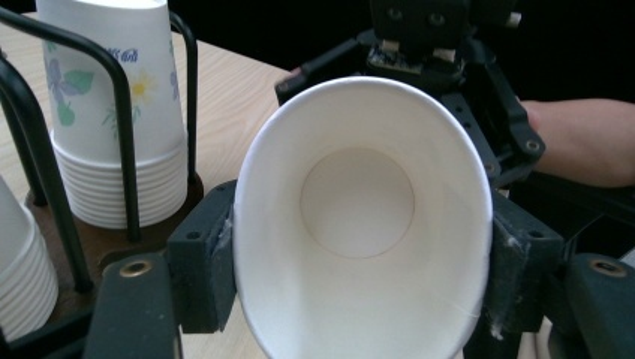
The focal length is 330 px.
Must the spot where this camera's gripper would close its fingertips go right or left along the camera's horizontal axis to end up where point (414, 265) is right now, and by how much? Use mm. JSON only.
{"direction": "right", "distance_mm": 19}

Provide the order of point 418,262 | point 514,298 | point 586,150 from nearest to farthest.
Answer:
point 514,298, point 418,262, point 586,150

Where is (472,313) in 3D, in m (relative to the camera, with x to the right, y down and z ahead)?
(0.036, 0.031, 0.075)

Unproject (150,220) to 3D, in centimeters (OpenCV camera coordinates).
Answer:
(-10.9, 2.7, 21.1)

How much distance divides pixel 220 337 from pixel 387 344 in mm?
131

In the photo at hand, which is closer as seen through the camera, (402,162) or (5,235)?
(402,162)

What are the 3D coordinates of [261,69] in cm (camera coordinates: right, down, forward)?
(-8.9, -17.5, 51.3)

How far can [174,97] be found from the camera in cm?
18.7

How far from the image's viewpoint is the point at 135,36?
0.150 m

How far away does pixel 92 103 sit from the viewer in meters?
0.157

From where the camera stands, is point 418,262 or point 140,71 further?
point 140,71

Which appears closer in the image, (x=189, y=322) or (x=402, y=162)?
(x=189, y=322)

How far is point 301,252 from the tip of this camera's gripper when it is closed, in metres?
0.024

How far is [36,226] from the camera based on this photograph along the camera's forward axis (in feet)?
0.477

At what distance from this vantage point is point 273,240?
9.2cm

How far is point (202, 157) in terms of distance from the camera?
0.301 metres

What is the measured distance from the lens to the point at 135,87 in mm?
160

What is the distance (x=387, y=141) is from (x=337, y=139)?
1.4cm

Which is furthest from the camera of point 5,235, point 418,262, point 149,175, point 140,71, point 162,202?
point 162,202

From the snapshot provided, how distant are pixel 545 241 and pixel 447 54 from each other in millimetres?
126

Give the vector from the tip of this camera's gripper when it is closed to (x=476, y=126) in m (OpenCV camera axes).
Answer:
(0.062, -0.032, 0.033)

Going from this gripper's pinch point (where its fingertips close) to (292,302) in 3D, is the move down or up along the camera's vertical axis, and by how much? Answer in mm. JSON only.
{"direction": "down", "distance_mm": 26}

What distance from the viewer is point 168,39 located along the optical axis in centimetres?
16.9

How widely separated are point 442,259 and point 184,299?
65 millimetres

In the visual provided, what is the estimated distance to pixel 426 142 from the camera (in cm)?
8.5

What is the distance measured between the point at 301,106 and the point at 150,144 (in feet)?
0.453

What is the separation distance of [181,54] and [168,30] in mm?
327
